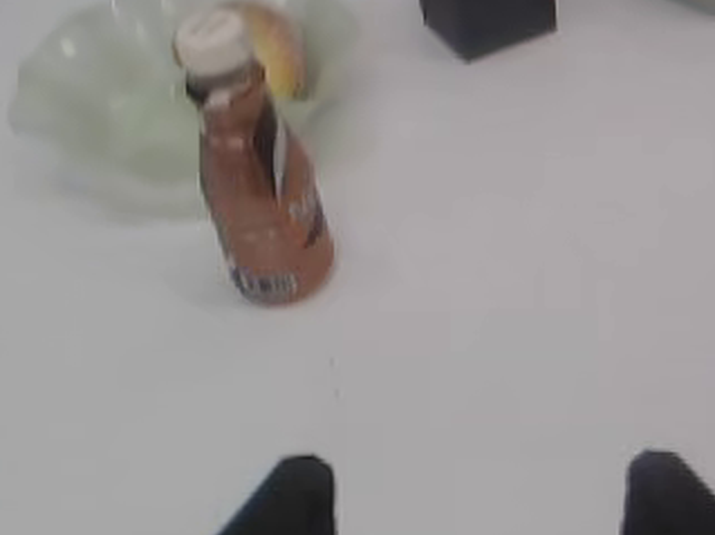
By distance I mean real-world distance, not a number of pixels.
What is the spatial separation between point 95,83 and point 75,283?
166mm

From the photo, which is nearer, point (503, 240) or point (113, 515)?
point (113, 515)

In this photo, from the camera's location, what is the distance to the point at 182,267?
635mm

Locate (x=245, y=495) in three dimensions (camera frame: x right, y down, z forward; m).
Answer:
(-0.050, 0.104, 0.512)

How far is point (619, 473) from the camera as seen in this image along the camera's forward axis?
482 mm

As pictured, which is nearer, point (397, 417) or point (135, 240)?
point (397, 417)

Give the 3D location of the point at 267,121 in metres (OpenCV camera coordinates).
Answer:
(-0.042, -0.069, 0.528)

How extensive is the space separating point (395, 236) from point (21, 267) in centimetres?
21.9

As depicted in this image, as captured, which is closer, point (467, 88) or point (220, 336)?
point (220, 336)

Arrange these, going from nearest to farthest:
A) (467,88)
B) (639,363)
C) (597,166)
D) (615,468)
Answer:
(615,468)
(639,363)
(597,166)
(467,88)

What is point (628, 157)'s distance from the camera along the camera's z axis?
2.077 ft

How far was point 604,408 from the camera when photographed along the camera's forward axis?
1.667 ft

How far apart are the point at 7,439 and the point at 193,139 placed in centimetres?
23.5

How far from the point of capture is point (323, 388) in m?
0.550

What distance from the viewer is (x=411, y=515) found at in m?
0.487

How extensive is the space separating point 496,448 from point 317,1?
1.202ft

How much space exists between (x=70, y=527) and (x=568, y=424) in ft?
0.758

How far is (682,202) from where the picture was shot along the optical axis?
59.9 cm

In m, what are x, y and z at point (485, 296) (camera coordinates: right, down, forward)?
(0.067, 0.015, 0.574)

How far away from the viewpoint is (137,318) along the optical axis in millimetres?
611

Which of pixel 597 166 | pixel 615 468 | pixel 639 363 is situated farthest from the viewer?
pixel 597 166

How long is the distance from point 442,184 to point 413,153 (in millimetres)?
37

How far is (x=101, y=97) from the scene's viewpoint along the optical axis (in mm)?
744
